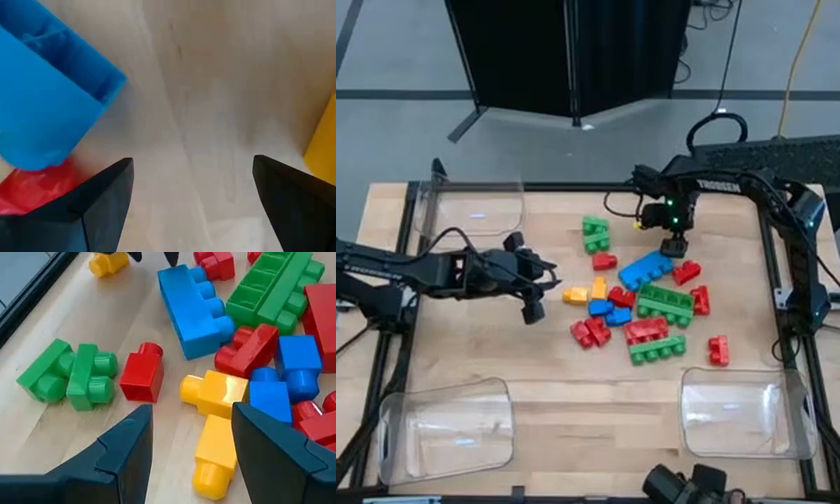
Euclidean pixel (63, 430)–the yellow block located at (216, 429) ... 6.0 inches
lens-to-yellow block located at (216, 429) distance ... 8.9 inches
pixel (309, 386) vs pixel (47, 420) closest ... pixel (309, 386)
direct distance pixel (121, 491)–pixel (242, 346) ... 9.0 inches
pixel (242, 346) compared to pixel (121, 491), nearer ... pixel (121, 491)
